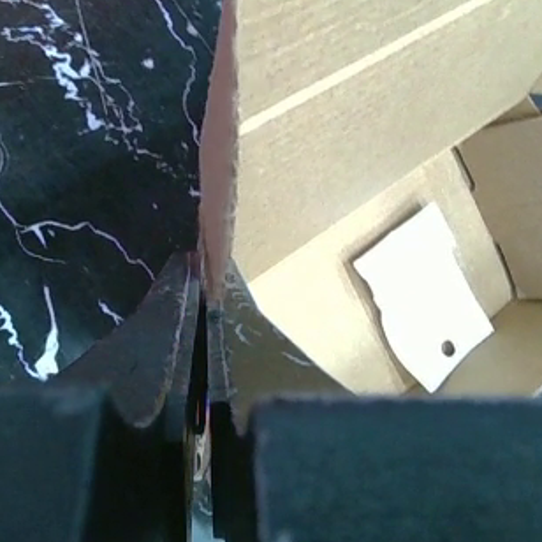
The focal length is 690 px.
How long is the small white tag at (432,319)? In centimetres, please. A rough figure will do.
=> 7 cm end to end.
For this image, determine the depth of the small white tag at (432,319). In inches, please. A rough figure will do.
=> I'd estimate 12 in.
